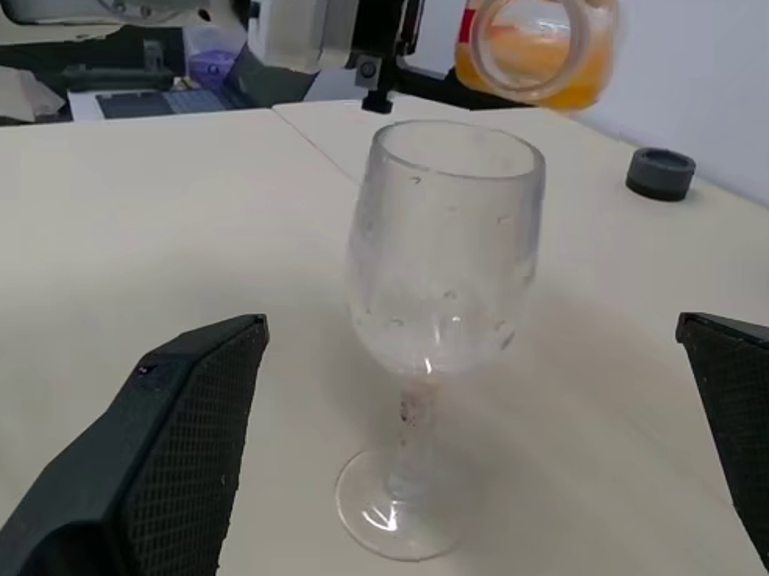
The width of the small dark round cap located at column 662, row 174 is 5.9 cm.
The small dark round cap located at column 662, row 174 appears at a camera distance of 60.2 cm.
